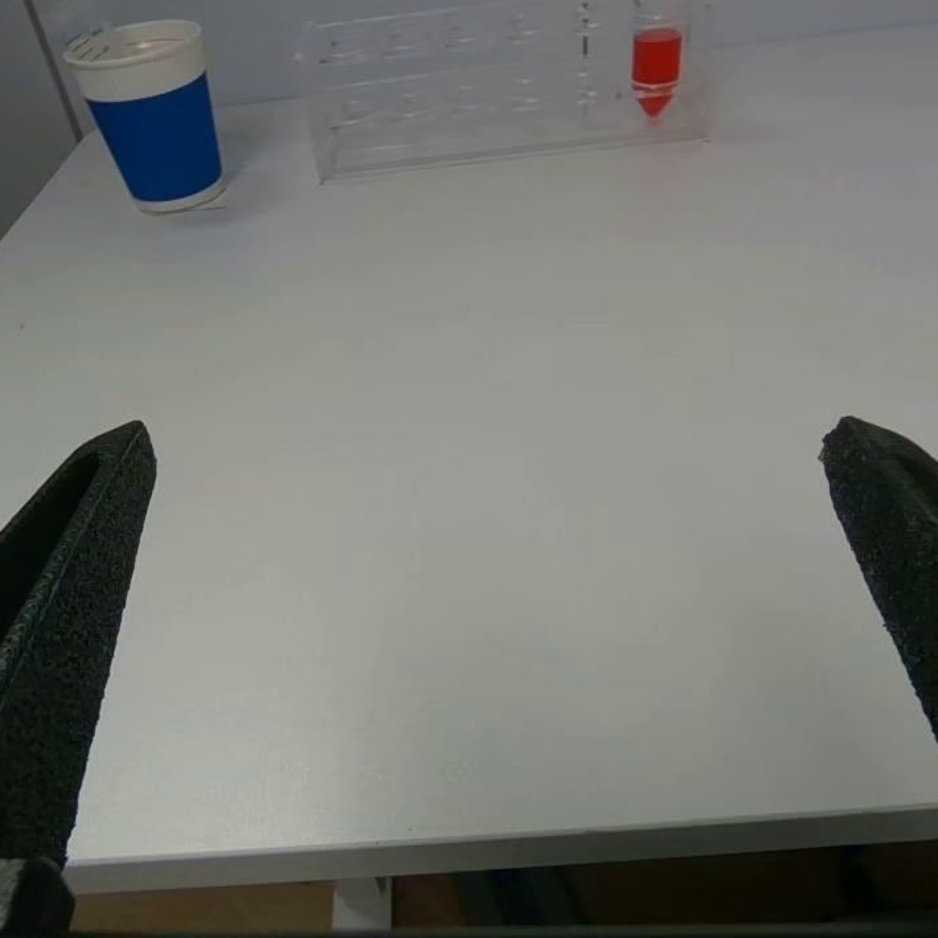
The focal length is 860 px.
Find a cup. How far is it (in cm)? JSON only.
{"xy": [135, 64], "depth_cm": 47.2}
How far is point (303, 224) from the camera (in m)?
0.493
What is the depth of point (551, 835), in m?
0.213
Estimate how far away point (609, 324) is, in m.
0.378
